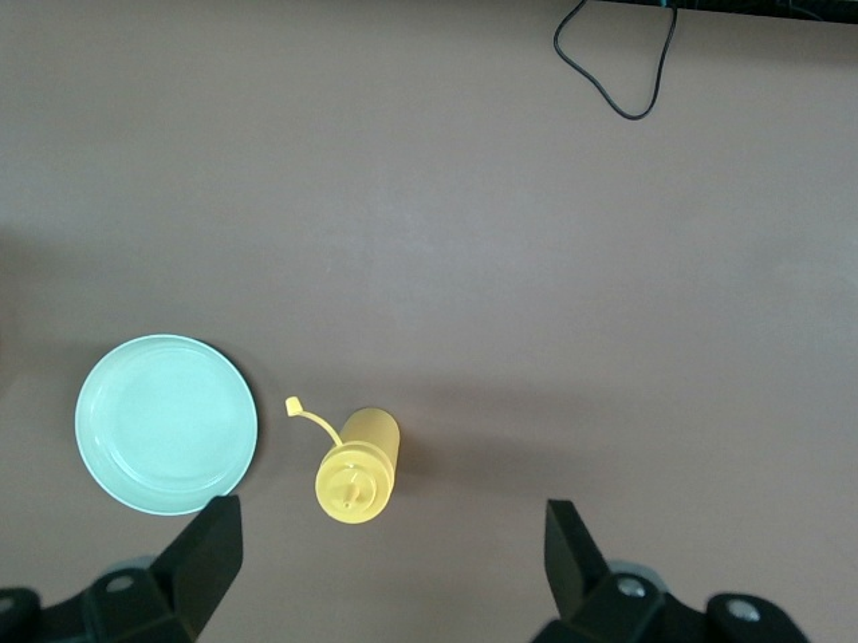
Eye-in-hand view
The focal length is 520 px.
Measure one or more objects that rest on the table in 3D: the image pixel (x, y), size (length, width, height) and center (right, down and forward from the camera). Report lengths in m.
yellow squeeze bottle: [354, 481]; [0.110, 0.063, 0.176]; [-0.082, 0.116, 0.493] m

